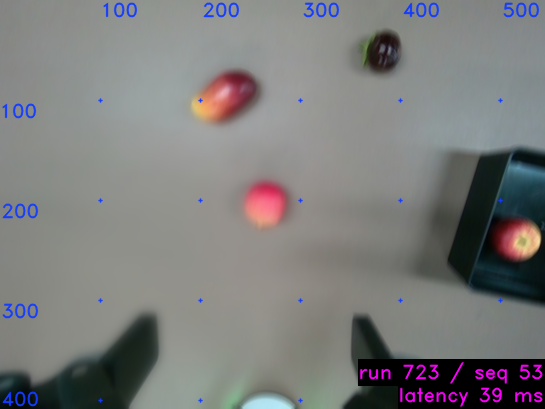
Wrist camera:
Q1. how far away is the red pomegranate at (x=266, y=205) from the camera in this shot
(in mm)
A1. About 583mm.

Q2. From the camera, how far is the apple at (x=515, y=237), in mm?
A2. About 561mm.

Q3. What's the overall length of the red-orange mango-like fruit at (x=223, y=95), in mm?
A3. About 114mm.

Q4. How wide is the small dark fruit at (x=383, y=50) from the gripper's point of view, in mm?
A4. About 62mm.

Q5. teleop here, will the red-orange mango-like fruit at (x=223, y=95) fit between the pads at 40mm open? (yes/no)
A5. No.

